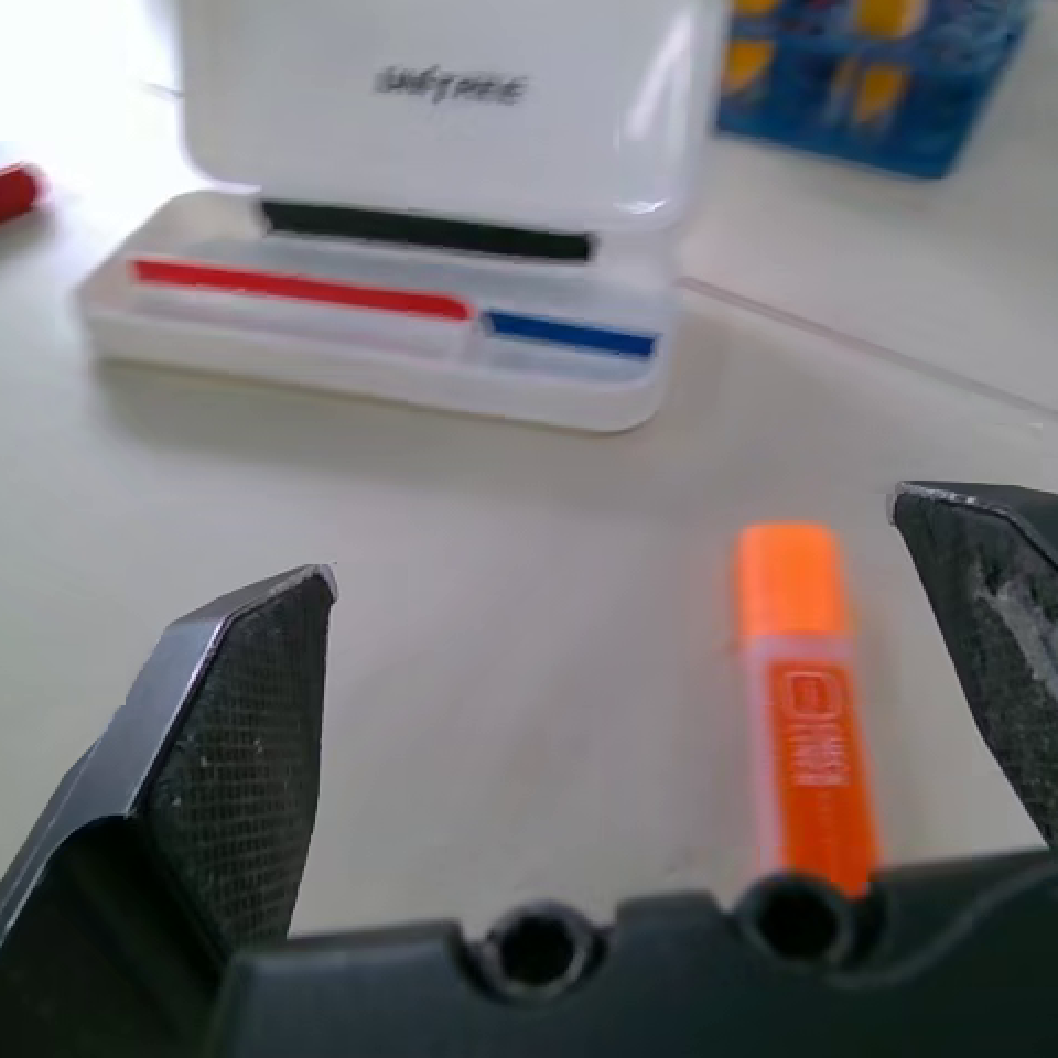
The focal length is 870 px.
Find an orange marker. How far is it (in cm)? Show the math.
Pixel: (810, 761)
Endpoints: (752, 714), (853, 705)
Apparent size = √((853 - 752)² + (714 - 705)²) = 101 px
Actual size ≈ 2.2 cm
Depth = focal length × actual size / apparent size = 870 × 2.2 / 101 = 19.0 cm
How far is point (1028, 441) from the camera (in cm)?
26.9
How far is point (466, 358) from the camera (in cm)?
26.6
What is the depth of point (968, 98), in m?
0.35
